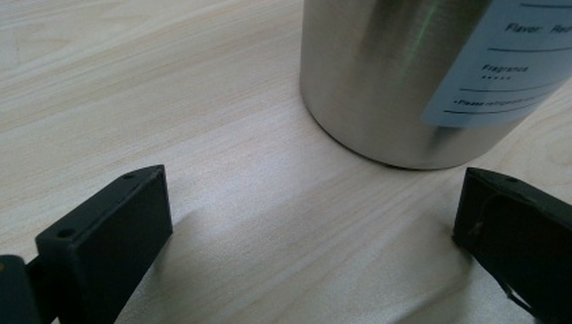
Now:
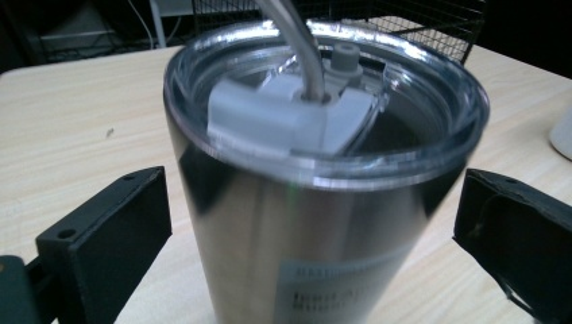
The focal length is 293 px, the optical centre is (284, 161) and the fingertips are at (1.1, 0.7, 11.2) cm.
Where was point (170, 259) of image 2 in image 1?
[217, 41]
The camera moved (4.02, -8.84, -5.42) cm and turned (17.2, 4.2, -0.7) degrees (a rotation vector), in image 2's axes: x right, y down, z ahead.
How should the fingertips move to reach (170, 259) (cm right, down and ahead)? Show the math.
Match in image 1: (217, 41)
Lens distortion: small
Without the rotation = (217, 41) rotated by (-17.2, -4.2, 0.7) degrees = (200, 133)
Shift in y = 133 − 259 = -126 px
Pixels from centre = 133 − 161 = -28 px
Depth = (focal length × move down − pixels from centre × move ahead) ÷ shift = (293 × (-8.84) − (-28) × (-5.42)) ÷ (-126) = (-2590.12 − 151.76) ÷ (-126) = -2741.88 ÷ (-126) = 21.8 cm
Right of the camera = (x − centre x) × depth ÷ focal length = (170 − 284) × 21.8 ÷ 293 = -8.5 cm
Down from the camera = (y − centre y) × depth ÷ focal length = (259 − 161) × 21.8 ÷ 293 = 7.3 cm
Offset = (right, down, depth) − fingertips = (-8.5, 7.3, 21.8) − (1.1, 0.7, 11.2) = (-9.6, 6.6, 10.6) cm
Between the fingers? no
